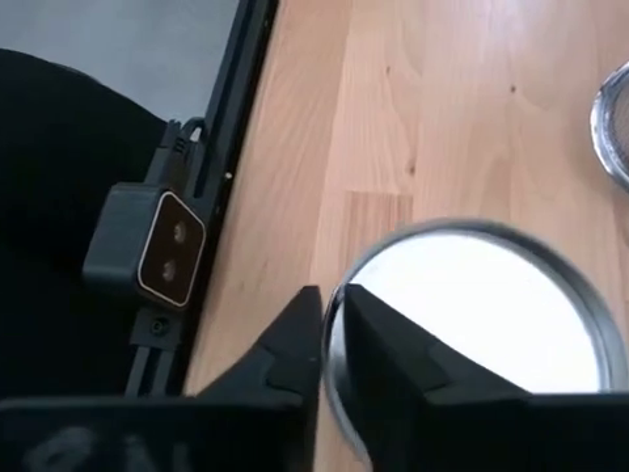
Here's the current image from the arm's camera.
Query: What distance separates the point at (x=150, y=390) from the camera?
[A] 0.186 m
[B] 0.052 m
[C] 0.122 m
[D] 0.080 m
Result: A
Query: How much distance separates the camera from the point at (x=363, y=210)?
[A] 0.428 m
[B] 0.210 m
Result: B
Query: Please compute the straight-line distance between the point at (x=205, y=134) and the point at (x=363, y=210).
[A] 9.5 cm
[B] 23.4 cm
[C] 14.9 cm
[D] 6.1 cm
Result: A
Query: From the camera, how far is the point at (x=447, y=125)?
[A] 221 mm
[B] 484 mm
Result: A
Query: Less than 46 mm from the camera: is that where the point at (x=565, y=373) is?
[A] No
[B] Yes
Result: A
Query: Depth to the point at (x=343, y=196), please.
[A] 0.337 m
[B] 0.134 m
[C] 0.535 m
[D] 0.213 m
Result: D
